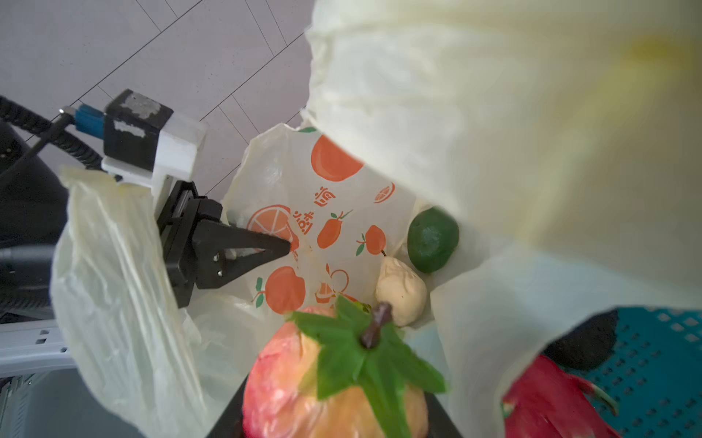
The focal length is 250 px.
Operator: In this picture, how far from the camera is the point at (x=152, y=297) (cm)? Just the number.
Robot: 11.1
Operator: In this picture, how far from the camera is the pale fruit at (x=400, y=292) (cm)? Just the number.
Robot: 29.6
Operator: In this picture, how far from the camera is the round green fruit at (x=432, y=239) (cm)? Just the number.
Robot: 30.9
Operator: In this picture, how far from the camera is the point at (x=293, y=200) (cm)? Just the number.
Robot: 24.4
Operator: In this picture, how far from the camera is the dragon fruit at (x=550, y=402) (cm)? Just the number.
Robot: 18.6
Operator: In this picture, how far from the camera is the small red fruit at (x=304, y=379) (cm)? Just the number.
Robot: 6.1
